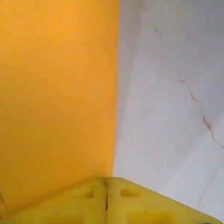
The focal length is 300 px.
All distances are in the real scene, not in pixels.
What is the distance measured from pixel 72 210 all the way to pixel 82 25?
0.048 metres

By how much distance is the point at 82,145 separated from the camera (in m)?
0.089

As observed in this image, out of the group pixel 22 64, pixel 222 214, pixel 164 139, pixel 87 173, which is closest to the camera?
pixel 22 64

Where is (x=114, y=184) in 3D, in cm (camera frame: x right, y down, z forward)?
(0.1, 2.1, 8.7)

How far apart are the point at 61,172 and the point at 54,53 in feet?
0.110

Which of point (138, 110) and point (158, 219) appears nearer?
point (158, 219)

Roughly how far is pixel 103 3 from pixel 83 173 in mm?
51

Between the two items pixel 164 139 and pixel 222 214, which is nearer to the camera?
pixel 164 139

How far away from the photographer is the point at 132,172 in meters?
0.107

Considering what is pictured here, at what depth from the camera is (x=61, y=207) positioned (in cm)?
7.5

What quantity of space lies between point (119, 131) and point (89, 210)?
0.103 ft

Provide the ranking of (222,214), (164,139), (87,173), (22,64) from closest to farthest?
(22,64) < (87,173) < (164,139) < (222,214)

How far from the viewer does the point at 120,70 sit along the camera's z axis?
9.5 cm

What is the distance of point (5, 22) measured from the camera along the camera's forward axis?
0.219 ft

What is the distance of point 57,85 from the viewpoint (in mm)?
79

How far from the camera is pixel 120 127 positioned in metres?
0.099

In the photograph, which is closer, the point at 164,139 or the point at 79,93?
the point at 79,93

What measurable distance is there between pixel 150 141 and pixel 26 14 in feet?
0.207

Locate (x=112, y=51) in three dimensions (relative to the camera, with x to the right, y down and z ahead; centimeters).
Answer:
(0.0, -1.8, 9.0)

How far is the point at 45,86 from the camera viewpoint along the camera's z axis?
77 millimetres

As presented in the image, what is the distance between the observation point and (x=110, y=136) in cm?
9.6

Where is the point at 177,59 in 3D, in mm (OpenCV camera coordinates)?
(25, -20, 112)
